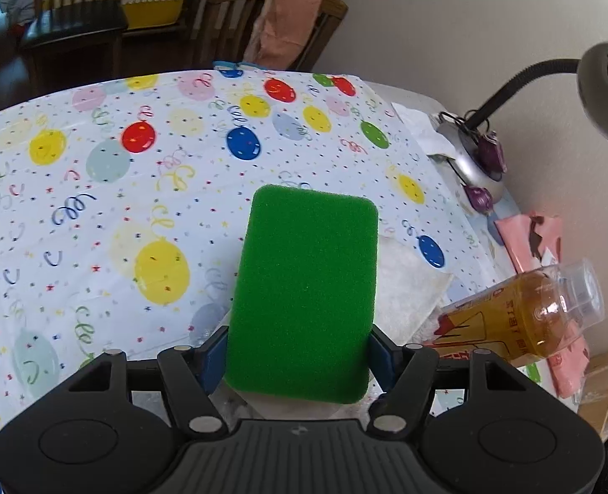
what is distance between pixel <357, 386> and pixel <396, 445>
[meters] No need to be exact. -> 0.08
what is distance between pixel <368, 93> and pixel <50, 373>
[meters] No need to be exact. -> 0.53
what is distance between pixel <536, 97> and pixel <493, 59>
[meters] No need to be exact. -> 0.13
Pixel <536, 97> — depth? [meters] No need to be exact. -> 0.47
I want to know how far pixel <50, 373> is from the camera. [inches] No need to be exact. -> 6
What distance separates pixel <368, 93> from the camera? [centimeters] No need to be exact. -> 46
